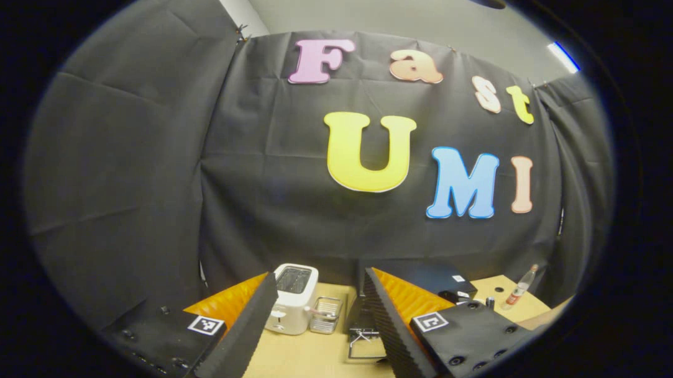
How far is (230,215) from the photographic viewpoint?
0.71m

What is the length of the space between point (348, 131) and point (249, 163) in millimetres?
410

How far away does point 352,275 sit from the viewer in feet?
2.43

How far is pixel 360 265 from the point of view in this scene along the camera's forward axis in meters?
0.58

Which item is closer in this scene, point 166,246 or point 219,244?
point 166,246

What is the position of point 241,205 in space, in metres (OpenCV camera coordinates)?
(-0.368, 0.076, 0.707)

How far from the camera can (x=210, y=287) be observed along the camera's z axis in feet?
2.35

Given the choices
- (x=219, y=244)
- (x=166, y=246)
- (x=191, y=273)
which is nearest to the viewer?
(x=166, y=246)

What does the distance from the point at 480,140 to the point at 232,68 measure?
1226mm

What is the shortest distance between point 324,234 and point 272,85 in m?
0.76

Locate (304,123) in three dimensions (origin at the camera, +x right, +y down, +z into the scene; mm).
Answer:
(-121, -296, 740)

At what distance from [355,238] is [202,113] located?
826 millimetres

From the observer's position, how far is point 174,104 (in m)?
0.45

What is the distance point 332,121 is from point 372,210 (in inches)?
16.48

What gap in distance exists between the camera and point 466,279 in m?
0.45

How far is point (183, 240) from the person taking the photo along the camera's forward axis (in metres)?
0.54

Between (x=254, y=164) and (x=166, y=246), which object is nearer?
(x=166, y=246)

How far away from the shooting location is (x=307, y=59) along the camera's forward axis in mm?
733

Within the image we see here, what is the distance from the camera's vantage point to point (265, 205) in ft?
2.37

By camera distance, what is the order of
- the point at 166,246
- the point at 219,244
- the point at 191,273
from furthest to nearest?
the point at 219,244 → the point at 191,273 → the point at 166,246

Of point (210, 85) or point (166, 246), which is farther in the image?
point (210, 85)

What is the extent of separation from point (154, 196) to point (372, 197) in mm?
751

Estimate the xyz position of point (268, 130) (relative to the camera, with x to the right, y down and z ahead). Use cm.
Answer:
(-26.9, -26.9, 73.6)
